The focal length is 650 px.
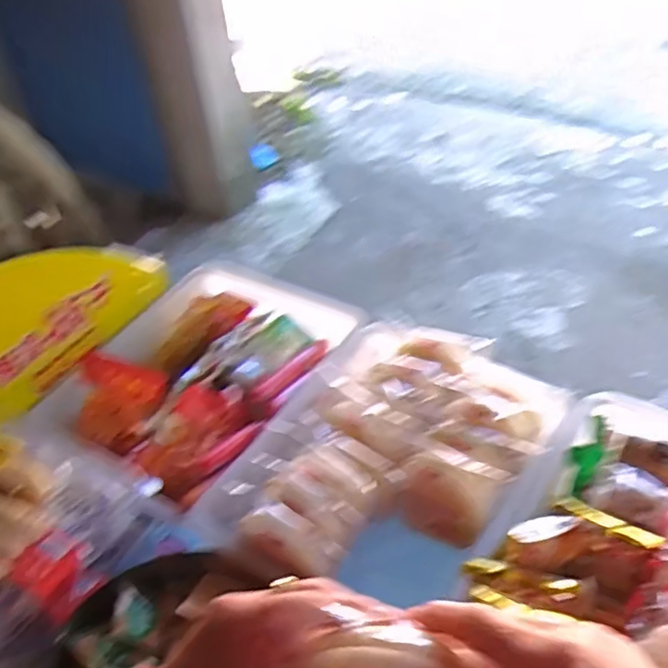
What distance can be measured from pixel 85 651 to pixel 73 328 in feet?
1.179

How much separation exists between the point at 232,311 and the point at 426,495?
1.265ft

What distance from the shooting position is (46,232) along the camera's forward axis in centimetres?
80.2

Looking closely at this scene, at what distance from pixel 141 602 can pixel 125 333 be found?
34.9cm

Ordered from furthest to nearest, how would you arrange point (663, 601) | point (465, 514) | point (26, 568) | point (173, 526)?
point (173, 526) > point (465, 514) > point (26, 568) > point (663, 601)

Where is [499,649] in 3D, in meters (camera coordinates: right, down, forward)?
(0.065, 0.124, 0.238)

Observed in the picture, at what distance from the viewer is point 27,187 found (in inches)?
30.69

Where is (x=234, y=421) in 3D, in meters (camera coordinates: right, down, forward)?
(-0.103, 0.092, 0.656)

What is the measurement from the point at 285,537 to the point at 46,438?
27.8 cm

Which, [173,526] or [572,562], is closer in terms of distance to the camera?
[572,562]

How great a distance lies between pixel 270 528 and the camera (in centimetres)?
51.1

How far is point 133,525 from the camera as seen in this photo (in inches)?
22.76

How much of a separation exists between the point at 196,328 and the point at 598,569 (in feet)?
1.709

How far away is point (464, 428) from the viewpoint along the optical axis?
597 mm

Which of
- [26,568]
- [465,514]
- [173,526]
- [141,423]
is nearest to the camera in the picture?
[26,568]

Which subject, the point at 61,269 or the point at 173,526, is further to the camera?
the point at 61,269

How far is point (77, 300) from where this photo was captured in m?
0.722

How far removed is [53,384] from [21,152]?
0.263 meters

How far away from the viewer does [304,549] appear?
507 millimetres

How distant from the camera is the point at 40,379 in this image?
686mm

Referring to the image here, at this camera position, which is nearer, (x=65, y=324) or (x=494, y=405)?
(x=494, y=405)

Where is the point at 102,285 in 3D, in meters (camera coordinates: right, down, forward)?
(-0.266, -0.050, 0.755)

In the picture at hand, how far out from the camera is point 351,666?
0.249 m
